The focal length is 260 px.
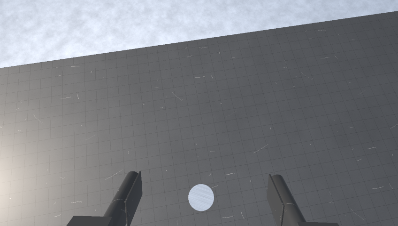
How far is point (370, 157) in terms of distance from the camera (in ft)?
0.883

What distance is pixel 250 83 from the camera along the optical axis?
0.298m

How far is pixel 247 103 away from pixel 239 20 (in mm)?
1243

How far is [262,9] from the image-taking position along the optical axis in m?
1.446

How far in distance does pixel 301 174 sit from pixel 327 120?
2.71 inches

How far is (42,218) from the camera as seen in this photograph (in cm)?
24.5

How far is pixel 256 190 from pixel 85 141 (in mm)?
183

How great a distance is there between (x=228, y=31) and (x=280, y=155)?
4.014ft

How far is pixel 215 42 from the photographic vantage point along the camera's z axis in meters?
0.318

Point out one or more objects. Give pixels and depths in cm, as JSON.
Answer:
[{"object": "coin", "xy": [201, 197], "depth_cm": 25.1}]

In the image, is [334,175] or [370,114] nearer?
[334,175]

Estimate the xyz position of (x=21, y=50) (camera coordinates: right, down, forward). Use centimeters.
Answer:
(-91.8, -32.2, 133.6)

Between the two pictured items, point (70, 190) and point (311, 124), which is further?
point (311, 124)

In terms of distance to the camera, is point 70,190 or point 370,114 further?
point 370,114

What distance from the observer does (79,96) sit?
29.1 cm

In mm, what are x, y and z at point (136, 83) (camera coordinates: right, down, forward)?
(-72, -34, 297)

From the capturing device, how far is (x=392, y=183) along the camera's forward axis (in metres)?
0.260

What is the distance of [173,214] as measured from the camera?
0.248 meters
